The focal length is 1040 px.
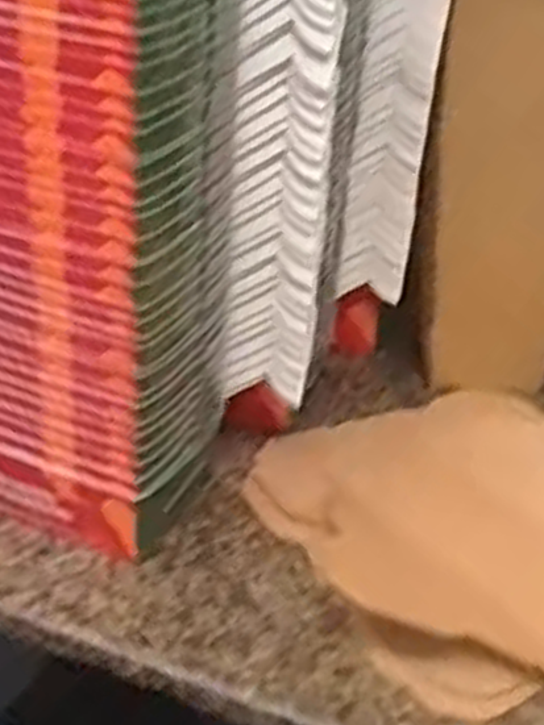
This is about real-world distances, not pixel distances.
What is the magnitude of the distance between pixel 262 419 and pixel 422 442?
11.9cm

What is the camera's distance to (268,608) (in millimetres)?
659

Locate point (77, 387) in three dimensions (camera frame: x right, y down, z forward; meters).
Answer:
(-0.112, 0.013, 0.609)

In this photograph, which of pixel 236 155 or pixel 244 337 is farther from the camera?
pixel 244 337

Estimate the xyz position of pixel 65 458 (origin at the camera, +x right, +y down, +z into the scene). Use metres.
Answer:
(-0.126, 0.057, 0.652)

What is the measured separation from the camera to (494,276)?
2.672 feet

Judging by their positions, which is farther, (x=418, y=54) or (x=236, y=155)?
(x=418, y=54)

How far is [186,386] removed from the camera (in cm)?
63.7

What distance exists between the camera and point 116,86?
49.5cm

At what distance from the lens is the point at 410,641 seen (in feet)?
2.130

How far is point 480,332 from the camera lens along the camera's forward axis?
2.778 ft

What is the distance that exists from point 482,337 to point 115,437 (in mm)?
354

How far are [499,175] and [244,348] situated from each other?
0.782ft

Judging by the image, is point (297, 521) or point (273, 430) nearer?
point (297, 521)

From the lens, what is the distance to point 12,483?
2.280 ft

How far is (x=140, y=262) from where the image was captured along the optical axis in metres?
0.548

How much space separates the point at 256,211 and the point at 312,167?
2.22 inches

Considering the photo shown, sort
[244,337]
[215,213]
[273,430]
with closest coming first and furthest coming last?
[215,213] < [244,337] < [273,430]

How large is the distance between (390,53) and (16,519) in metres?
0.416

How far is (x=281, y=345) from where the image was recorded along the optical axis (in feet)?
2.301

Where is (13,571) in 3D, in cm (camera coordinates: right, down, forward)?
(-16.0, 12.8, 67.5)

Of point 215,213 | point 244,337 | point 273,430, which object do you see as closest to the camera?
point 215,213
